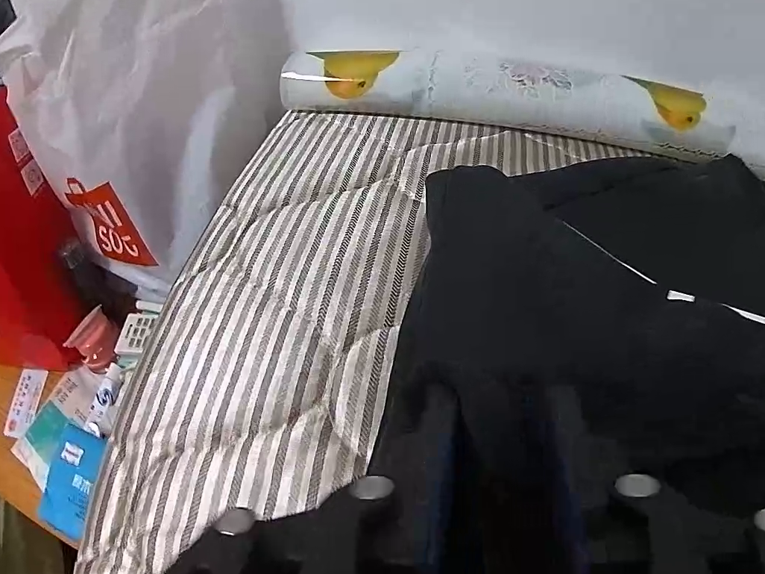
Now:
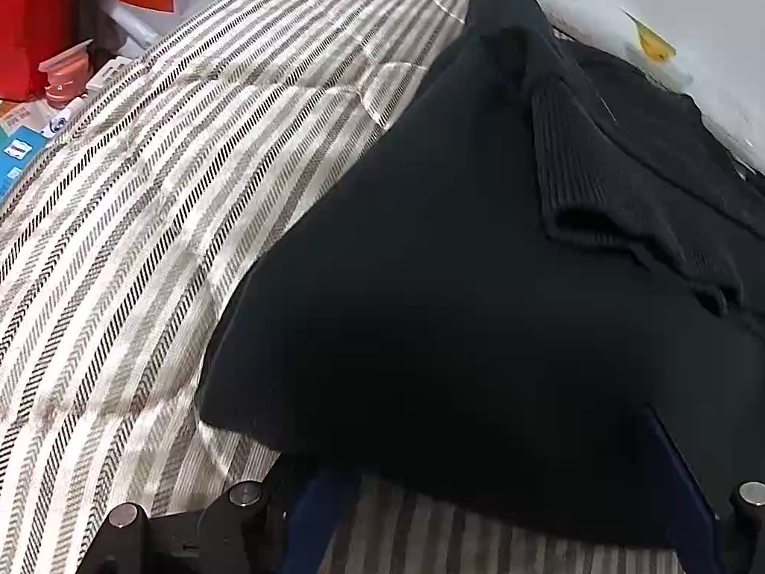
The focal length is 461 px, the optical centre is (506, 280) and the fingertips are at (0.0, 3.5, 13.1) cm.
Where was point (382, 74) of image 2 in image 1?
[348, 371]
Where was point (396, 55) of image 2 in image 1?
[359, 326]
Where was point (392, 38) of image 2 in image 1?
[352, 296]
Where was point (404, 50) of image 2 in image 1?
[368, 311]
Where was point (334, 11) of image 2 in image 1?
[281, 279]
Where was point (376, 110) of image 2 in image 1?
[352, 431]
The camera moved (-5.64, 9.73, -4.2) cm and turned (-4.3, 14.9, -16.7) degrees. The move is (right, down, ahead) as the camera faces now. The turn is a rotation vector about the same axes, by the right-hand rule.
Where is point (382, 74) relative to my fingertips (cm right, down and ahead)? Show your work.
Match in image 1: (348, 371)
Lens distortion: large, but it mostly cancels out here
Without the rotation = (348, 371) rotated by (4.3, -14.9, 16.7) degrees = (183, 272)
Shift in x = 183 - 382 = -199 px
Pixels from centre = 183 - 506 = -323 px
Depth = (focal length * move right - pixels from centre * move ahead) / shift = (461 * (-5.64) - (-323) * (-4.2)) / (-199) = (-2600.04 - 1356.6) / (-199) = -3956.64 / (-199) = 19.9 cm
Right of the camera ~ -5.9 cm
Down from the camera ~ -9.9 cm
Offset = (right, down, depth) - fingertips = (-5.9, -9.9, 19.9) - (0.0, 3.5, 13.1) = (-5.9, -13.4, 6.8) cm
Is that point where the fingertips would close? no
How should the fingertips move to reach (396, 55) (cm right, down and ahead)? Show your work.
Match in image 1: (359, 326)
Lens distortion: large, but it mostly cancels out here
Without the rotation = (359, 326) rotated by (4.3, -14.9, 16.7) degrees = (210, 226)
Shift in x = 210 - 396 = -186 px
Pixels from centre = 210 - 506 = -296 px
Depth = (focal length * move right - pixels from centre * move ahead) / shift = (461 * (-5.64) - (-296) * (-4.2)) / (-186) = (-2600.04 - 1243.2) / (-186) = -3843.24 / (-186) = 20.7 cm
Right of the camera ~ -5.5 cm
Down from the camera ~ -11.4 cm
Offset = (right, down, depth) - fingertips = (-5.5, -11.4, 20.7) - (0.0, 3.5, 13.1) = (-5.5, -14.9, 7.6) cm
Is that point where the fingertips would close? no
